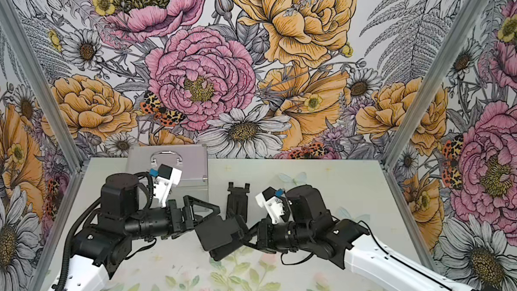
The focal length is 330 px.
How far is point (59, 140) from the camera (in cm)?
115.5
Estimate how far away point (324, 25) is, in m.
0.901
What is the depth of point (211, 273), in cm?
95.2
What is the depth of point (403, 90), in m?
1.059
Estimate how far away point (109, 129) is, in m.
1.164
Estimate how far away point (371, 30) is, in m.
0.907
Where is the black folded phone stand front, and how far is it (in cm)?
(237, 202), 102.9 cm
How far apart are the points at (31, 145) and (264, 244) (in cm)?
76.8
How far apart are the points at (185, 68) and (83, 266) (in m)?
0.697
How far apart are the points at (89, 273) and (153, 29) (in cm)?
70.2
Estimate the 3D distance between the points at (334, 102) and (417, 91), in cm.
25.8
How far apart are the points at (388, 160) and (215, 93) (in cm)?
71.9
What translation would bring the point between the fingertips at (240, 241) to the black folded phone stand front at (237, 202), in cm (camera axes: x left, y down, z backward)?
-0.5, -8.5, -24.2
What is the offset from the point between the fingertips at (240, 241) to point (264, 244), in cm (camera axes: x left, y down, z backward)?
-4.4, -0.8, 10.1
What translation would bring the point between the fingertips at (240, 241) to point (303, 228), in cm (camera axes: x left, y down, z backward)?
-12.0, -4.3, 11.7
